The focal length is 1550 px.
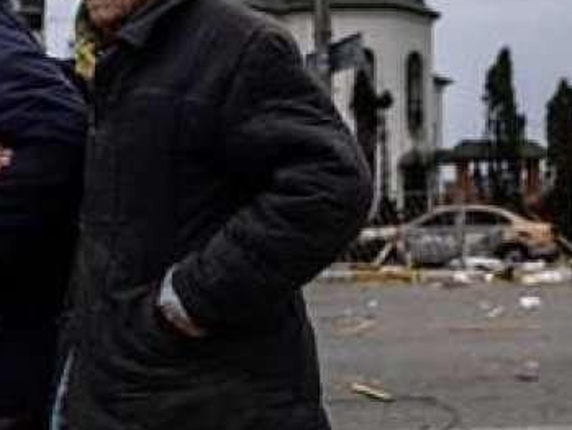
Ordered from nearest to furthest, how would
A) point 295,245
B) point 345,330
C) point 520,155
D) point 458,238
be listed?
point 295,245, point 345,330, point 458,238, point 520,155

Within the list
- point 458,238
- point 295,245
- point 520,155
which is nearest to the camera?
point 295,245

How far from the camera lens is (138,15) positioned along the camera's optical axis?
2.91 meters

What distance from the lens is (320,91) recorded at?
2.85 metres

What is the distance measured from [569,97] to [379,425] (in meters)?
41.6

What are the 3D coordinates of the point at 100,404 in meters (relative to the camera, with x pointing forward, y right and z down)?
(2.82, -0.33, 0.34)

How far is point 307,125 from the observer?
109 inches

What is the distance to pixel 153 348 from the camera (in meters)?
2.76

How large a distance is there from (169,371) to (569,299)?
564 inches

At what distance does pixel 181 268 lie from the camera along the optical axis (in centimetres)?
273

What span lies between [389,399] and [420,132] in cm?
5281

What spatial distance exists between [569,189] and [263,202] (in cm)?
3901

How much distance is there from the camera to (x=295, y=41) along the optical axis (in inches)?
114

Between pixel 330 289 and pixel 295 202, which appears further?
pixel 330 289

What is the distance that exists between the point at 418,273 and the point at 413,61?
39.3 meters

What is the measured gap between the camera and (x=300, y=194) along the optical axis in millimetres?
2699

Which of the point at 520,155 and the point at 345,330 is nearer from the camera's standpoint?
the point at 345,330

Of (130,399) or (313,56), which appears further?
(313,56)

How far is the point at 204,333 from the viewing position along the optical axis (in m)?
2.72

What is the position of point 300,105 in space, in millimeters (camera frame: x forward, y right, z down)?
(2796, 27, -196)

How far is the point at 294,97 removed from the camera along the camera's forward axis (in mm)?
2799

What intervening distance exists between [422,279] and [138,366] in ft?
60.5

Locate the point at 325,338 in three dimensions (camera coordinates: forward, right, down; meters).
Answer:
(12.68, 0.32, 1.00)
